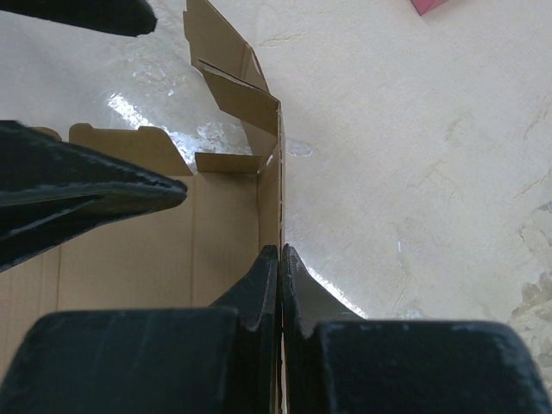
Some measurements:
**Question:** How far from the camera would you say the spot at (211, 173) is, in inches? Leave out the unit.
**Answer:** 10.2

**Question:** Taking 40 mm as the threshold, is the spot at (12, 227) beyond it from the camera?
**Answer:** yes

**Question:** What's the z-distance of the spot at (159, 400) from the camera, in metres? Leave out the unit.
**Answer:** 0.029

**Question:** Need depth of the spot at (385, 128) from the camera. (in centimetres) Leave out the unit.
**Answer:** 28.8

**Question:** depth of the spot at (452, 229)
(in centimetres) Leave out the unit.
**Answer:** 28.8

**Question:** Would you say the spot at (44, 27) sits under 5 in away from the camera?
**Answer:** no

